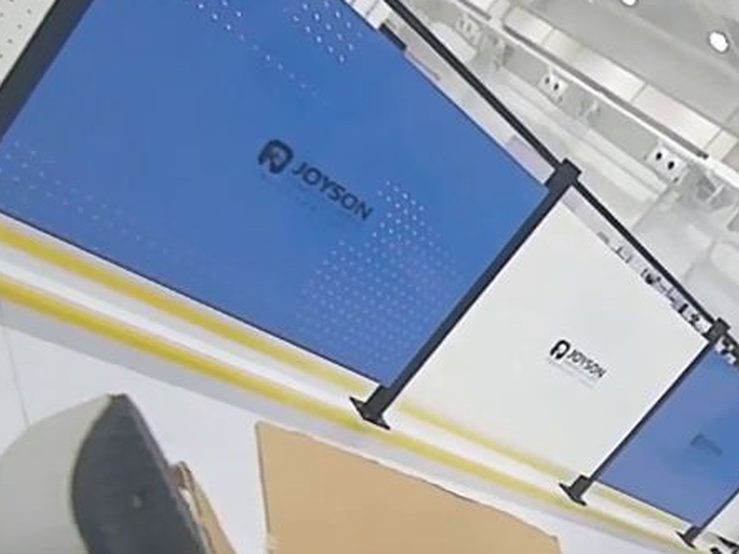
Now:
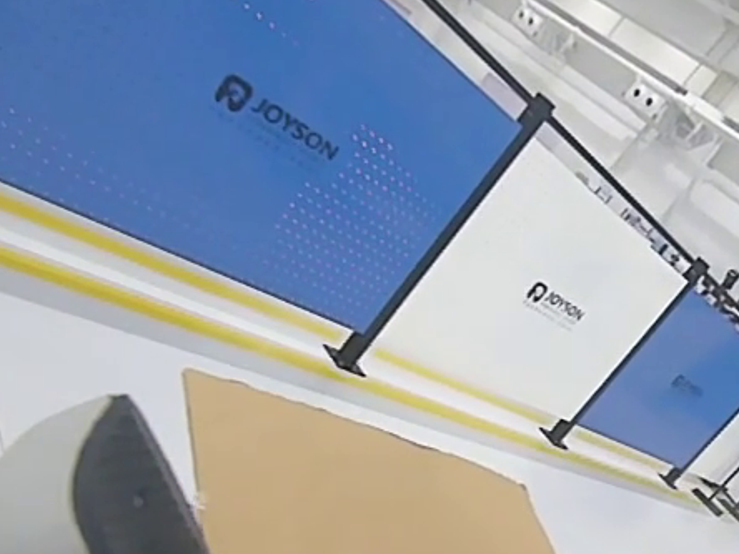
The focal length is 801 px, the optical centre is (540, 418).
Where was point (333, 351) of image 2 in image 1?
[359, 404]
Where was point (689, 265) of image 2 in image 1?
[710, 325]
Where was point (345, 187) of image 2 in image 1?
[377, 245]
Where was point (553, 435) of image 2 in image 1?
[572, 490]
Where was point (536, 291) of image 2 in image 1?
[559, 349]
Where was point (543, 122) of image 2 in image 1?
[569, 185]
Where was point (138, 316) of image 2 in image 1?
[174, 366]
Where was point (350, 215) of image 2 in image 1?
[380, 272]
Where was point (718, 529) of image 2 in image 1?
out of view
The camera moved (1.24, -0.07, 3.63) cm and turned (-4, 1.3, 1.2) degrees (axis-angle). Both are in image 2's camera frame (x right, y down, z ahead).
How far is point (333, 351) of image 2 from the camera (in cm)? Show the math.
Same point in image 1: (359, 404)
Lens distortion: small
Without the rotation = (359, 404) rotated by (4, -1.3, -1.2) degrees = (338, 352)
Parallax in x = 338 − 333 = 5 px, too small to triangulate
Estimated depth ≈ 282.5 cm
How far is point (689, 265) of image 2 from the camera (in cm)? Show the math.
Same point in image 1: (710, 325)
Lens distortion: small
Without the rotation = (710, 325) rotated by (4, -1.3, -1.2) degrees = (690, 265)
Parallax in x = 690 − 689 = 1 px, too small to triangulate
Estimated depth ≈ 365.8 cm
